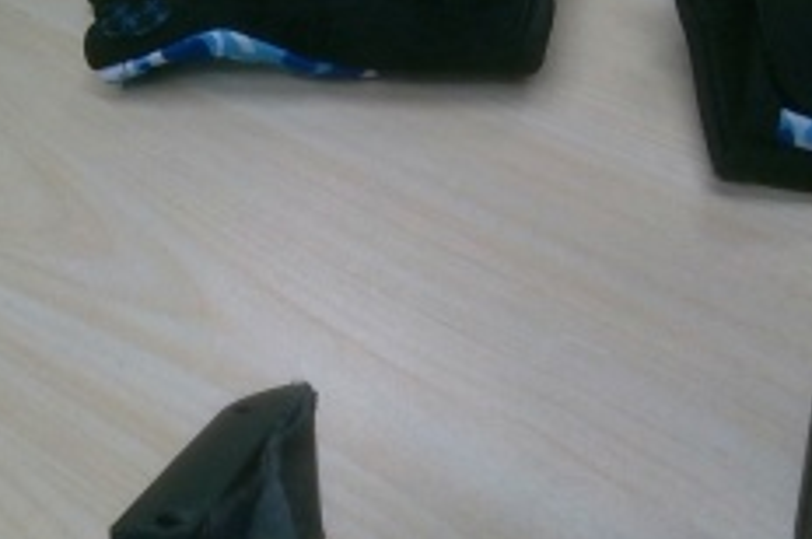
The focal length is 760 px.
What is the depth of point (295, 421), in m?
0.087
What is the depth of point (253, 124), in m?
0.183
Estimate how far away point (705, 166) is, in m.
0.166
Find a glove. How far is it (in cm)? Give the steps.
Pixel: (316, 19)
Endpoints: (96, 21), (551, 21)
Apparent size = 551 - 96 = 455 px
True size ≈ 11.3 cm
Distance from the camera = focal length · true size / apparent size = 760 · 11.3 / 455 = 18.9 cm
